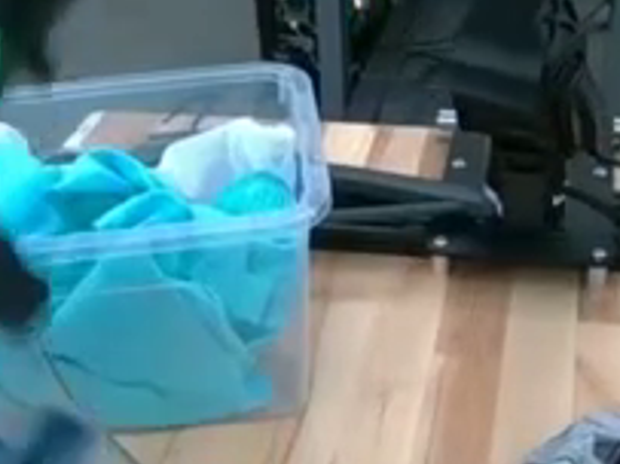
What's the camera depth reading for the spot at (386, 337)?
Answer:
64.5 centimeters
Let me know the depth of the spot at (221, 242).
Answer:
50.4 centimeters
What's the distance between the spot at (377, 294) and the spot at (386, 337)?
Answer:
4.7 centimeters
For this image, determine the depth of the spot at (462, 306).
Answer:
66.3 centimeters
What's the camera depth reading for the spot at (10, 56)?
Answer:
31.8 centimeters
From the camera, how far is the spot at (377, 294)?
Answer:
68.4 centimeters
